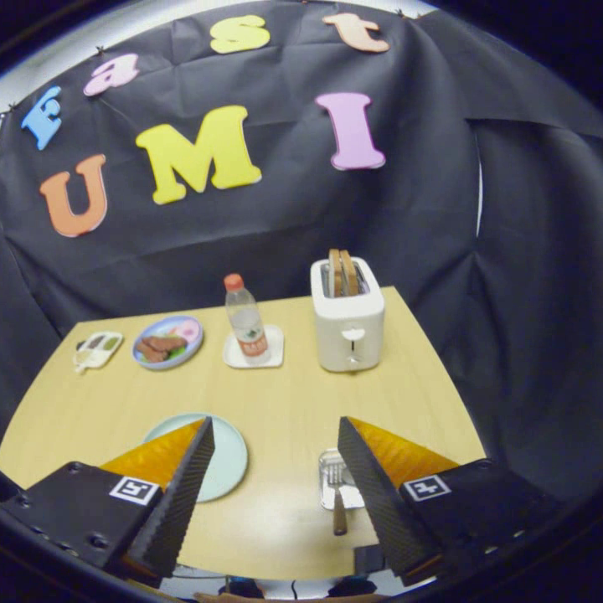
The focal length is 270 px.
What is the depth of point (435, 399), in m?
0.40
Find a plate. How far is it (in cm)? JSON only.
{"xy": [175, 325], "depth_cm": 72.7}
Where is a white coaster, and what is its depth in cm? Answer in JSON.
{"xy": [234, 358], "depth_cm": 58.9}
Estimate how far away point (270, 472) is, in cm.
33.9
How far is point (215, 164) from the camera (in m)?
0.67
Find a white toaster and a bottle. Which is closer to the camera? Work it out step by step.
White toaster: pixel (350, 315), depth ≈ 42.2 cm
Bottle: pixel (242, 311), depth ≈ 49.3 cm
Comparison: 42.2 < 49.3
Closer: white toaster
